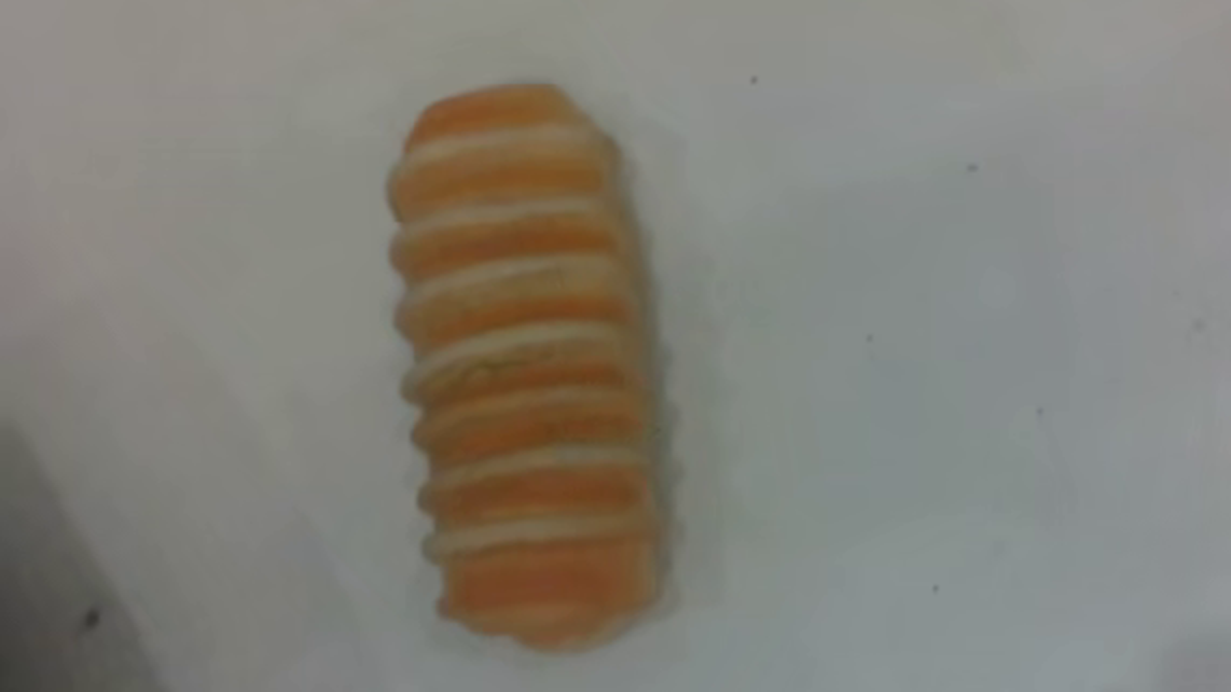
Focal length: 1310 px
Edge to edge, how wide is the bread seen at column 514, row 248? Use metres. Roughly is fine.
0.06 m
If I'm looking through this camera, how far away is the bread seen at column 514, row 248? Use metres. Roughly is fine.
0.32 m
how big is the bread seen at column 514, row 248 lengthwise
Use metres. Roughly is fine.
0.15 m
